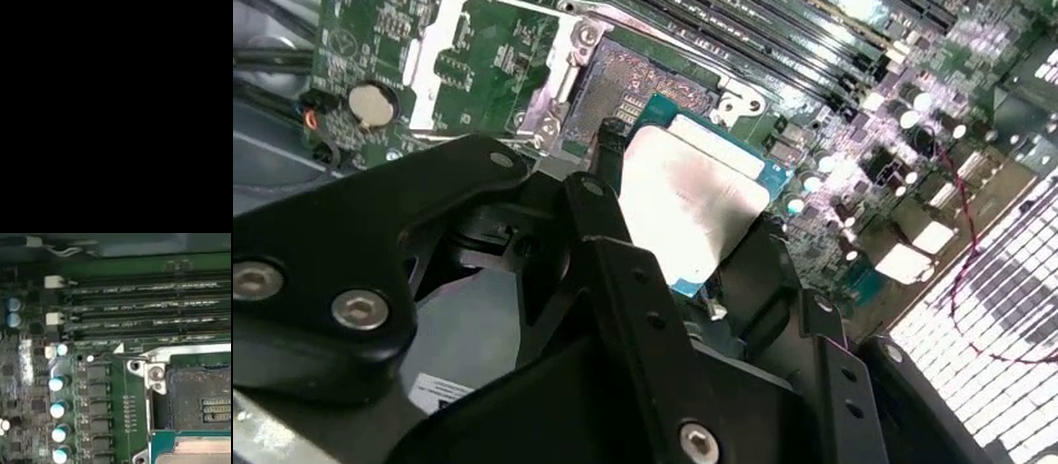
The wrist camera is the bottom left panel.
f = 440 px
<question>camera to the open socket seen at (219, 397) distance pls
A: 13.1 centimetres B: 47.5 centimetres C: 25.0 centimetres</question>
<answer>C</answer>
<question>Give the depth of the spot at pixel (170, 276) relative to the camera.
A: 45.8 centimetres B: 25.1 centimetres</question>
<answer>B</answer>
<question>Quick check: how far is the spot at pixel (227, 265) from the open socket seen at (219, 397)?
A: 3.6 centimetres B: 1.7 centimetres C: 16.0 centimetres D: 7.6 centimetres</question>
<answer>D</answer>
<question>How far does the camera sit from the spot at pixel (210, 321)?
A: 107.2 centimetres B: 222.5 centimetres C: 51.7 centimetres D: 24.9 centimetres</question>
<answer>D</answer>
<question>What's the spatial distance between the spot at pixel (210, 321) and the spot at pixel (170, 276)?
A: 2.0 centimetres B: 5.9 centimetres C: 3.5 centimetres</question>
<answer>C</answer>
<question>Please report the distance between the lens and the spot at pixel (2, 325).
A: 57.2 centimetres B: 27.2 centimetres</question>
<answer>B</answer>
